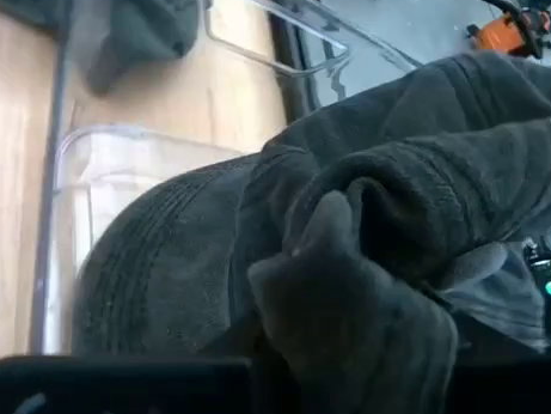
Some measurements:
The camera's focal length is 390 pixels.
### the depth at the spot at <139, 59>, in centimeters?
That's 20.2 cm.

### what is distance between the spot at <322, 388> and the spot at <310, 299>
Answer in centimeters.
About 1.5 cm, straight-line.

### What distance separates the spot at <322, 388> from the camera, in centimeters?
6.7 cm from the camera.

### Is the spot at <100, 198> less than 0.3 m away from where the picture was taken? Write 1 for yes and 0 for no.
1

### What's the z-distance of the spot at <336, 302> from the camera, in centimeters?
Roughly 6.9 cm from the viewpoint.

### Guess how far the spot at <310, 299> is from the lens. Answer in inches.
Its depth is about 2.8 in.

